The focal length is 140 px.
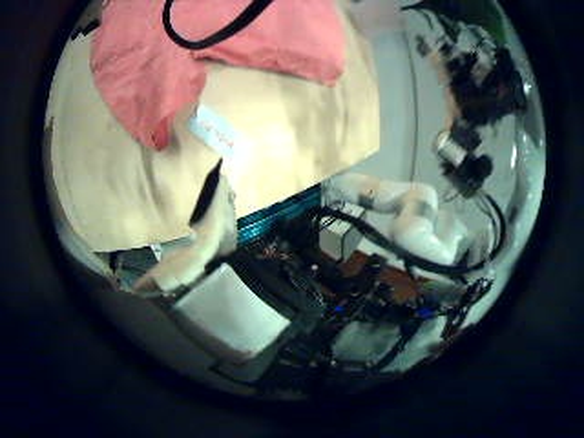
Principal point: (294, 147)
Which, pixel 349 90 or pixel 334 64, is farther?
pixel 349 90

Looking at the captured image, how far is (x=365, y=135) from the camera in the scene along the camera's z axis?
1.671 feet

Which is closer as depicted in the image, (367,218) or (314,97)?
(314,97)

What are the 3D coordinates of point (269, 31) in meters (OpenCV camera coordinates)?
(-0.047, -0.217, 0.207)

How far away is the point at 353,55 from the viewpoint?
16.31 inches

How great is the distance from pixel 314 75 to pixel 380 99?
908 millimetres

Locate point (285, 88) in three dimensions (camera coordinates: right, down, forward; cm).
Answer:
(-1.7, -11.6, 25.7)

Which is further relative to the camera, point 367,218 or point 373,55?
point 367,218

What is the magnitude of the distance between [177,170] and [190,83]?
12.1 cm

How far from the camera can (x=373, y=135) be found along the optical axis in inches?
22.02

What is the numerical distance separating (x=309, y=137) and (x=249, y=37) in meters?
0.233

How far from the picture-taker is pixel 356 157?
1.554ft

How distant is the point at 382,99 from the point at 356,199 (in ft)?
2.996

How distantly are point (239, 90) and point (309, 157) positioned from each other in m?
0.203

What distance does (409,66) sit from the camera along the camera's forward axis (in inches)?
26.97

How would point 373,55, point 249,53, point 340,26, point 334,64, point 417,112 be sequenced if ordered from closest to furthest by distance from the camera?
point 249,53
point 334,64
point 340,26
point 373,55
point 417,112

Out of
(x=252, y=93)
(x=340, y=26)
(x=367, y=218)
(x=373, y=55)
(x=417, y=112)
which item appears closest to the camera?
(x=252, y=93)

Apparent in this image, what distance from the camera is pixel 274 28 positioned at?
8.44 inches

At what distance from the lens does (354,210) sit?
3.815 ft

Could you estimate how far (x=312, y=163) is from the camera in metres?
0.328

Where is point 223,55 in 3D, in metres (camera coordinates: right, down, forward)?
(-0.104, -0.136, 0.165)

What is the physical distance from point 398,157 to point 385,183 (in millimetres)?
826

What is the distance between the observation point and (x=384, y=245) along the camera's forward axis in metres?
0.155
